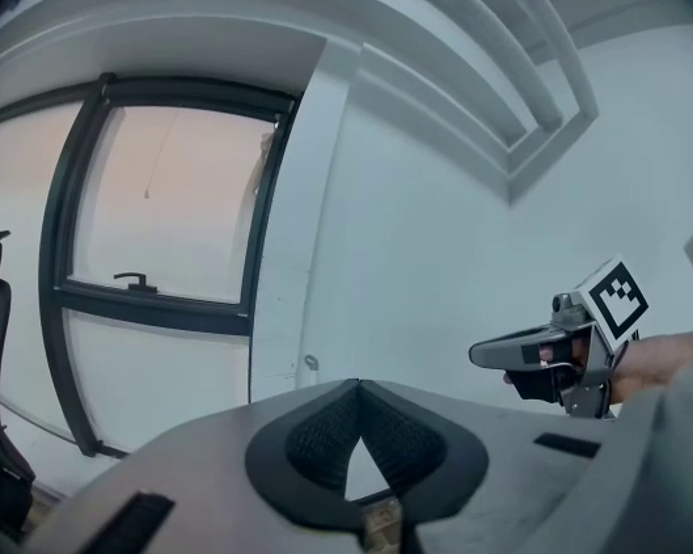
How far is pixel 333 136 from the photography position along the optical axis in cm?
43.0

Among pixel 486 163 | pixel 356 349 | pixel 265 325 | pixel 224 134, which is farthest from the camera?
pixel 486 163

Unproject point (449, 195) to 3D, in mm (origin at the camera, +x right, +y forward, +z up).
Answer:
(373, 641, 300)

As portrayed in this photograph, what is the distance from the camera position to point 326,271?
49.4 centimetres

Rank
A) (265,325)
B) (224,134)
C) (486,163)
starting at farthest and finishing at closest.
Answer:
1. (486,163)
2. (224,134)
3. (265,325)

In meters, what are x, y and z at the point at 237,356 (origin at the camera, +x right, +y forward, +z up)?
(-0.425, 0.691, -0.306)

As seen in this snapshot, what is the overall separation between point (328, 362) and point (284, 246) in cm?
32.3

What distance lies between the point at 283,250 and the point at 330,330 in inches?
9.41

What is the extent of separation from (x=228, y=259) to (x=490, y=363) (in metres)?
0.787

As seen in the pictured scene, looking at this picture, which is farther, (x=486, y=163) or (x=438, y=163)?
(x=486, y=163)

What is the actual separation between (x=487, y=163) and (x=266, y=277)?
1.047 m

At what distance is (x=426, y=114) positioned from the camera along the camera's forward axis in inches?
23.03

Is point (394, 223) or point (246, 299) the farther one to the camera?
point (246, 299)

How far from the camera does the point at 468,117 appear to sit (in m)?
0.679

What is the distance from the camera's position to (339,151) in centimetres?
47.8

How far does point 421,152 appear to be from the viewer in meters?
0.583

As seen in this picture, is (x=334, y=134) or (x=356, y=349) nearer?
(x=334, y=134)

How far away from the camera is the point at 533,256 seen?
713 mm

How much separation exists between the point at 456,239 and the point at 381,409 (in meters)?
0.735

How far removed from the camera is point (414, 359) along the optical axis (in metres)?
0.632

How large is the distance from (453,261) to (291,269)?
1.865ft

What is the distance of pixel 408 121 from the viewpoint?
55.6 centimetres

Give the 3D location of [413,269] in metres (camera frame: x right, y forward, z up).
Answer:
(0.208, 0.597, 0.025)
